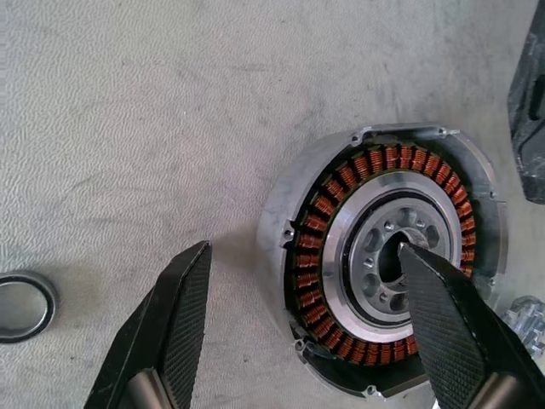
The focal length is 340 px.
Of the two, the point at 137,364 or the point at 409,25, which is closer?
the point at 137,364

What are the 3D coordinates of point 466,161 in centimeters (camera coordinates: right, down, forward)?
(7.8, -1.6, 13.0)

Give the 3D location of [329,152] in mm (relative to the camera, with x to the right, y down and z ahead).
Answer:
(19, -16, 104)

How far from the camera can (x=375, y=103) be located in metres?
0.14

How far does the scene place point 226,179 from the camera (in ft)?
0.36

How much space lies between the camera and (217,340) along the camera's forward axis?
11.3cm

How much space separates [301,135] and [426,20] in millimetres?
84

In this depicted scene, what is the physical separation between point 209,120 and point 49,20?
49 mm

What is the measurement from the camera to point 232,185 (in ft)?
0.37

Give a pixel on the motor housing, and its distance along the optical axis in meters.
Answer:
(384, 264), 0.113 meters

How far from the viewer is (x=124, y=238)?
3.92 inches

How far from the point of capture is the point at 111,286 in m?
0.10

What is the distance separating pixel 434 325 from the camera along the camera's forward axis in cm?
8.3

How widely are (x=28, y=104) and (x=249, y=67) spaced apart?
6.4 cm

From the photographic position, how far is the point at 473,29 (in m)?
0.16

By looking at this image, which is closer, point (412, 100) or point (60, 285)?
point (60, 285)

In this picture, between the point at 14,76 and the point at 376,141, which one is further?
the point at 376,141

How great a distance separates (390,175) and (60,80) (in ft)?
0.34
